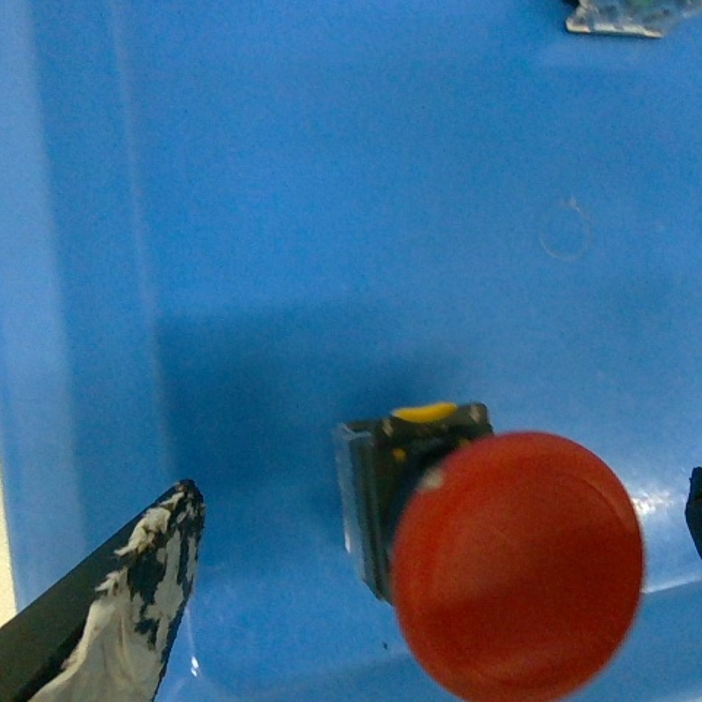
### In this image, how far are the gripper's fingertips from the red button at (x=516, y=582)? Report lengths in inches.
1.0 in.

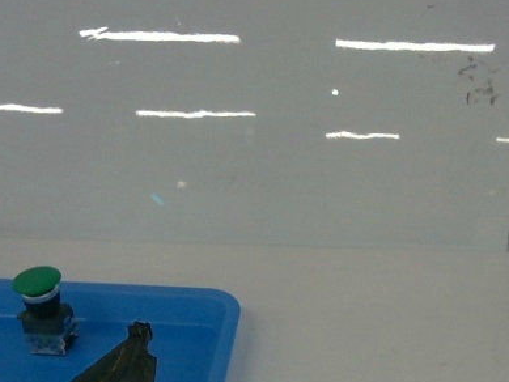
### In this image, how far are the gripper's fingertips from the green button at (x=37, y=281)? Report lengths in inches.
16.3 in.

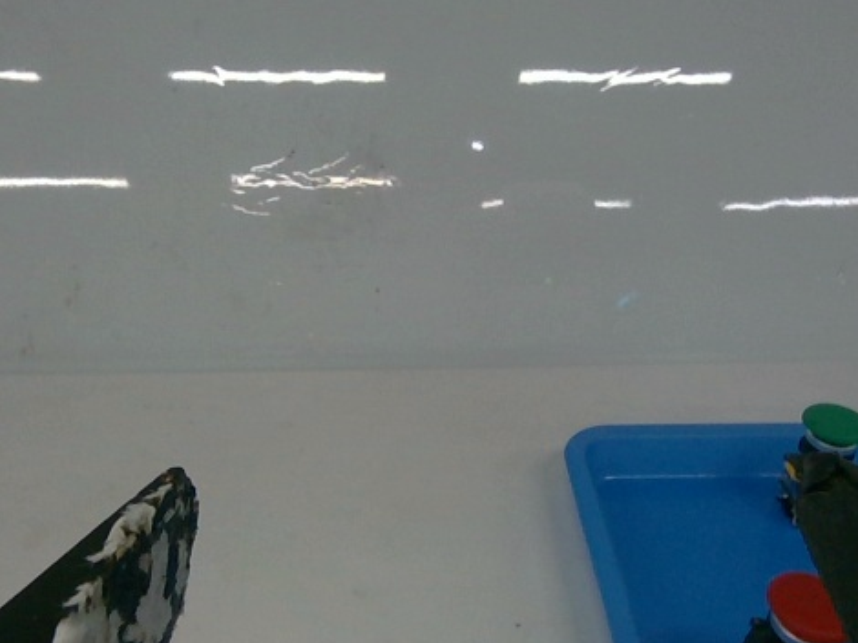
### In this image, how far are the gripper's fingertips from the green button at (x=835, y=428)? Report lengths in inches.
16.1 in.

